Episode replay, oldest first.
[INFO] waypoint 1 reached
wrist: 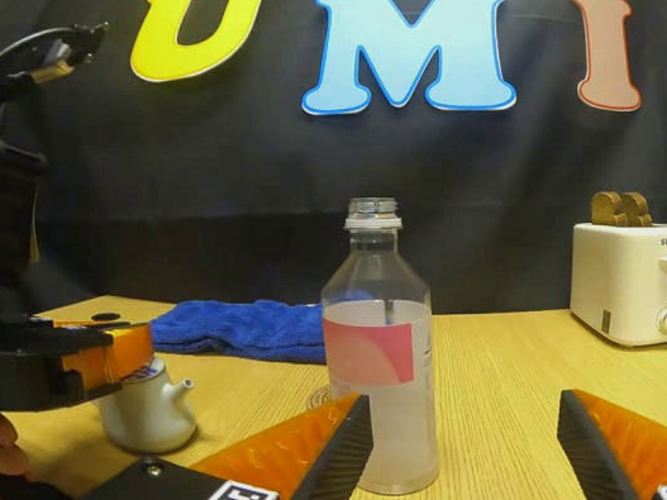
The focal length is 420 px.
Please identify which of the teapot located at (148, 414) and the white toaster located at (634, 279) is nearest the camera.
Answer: the teapot
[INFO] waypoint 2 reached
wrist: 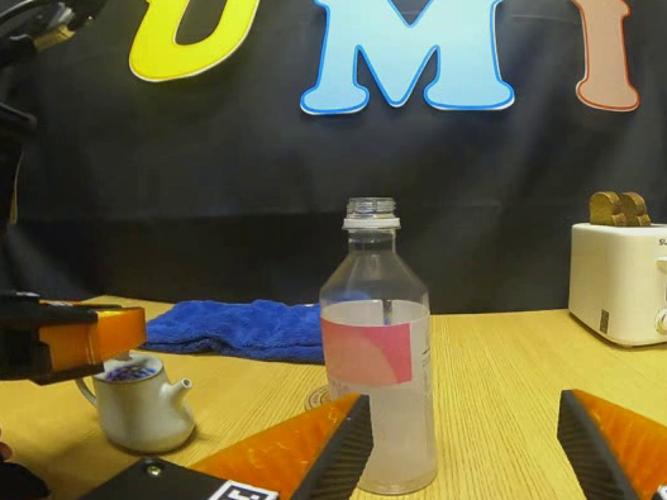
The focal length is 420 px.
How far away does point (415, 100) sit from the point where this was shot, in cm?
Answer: 62.5cm
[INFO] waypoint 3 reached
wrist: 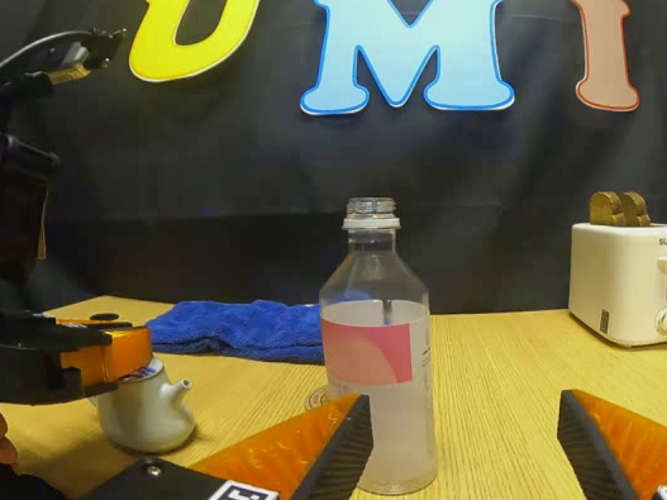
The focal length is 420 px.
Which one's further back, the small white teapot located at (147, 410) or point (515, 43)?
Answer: point (515, 43)
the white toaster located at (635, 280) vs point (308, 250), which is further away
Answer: point (308, 250)
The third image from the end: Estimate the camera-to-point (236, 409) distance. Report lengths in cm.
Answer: 32.9cm
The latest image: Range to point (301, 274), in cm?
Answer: 73.0cm
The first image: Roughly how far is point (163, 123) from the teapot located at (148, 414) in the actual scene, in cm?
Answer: 69.2cm
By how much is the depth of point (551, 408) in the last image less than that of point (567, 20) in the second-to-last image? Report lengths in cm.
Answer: 26.1cm
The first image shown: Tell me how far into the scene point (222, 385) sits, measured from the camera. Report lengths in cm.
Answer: 39.1cm
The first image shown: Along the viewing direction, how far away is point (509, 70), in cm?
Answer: 57.6cm
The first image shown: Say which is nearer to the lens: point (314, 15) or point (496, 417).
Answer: point (496, 417)
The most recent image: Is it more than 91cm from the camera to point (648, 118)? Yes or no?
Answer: no
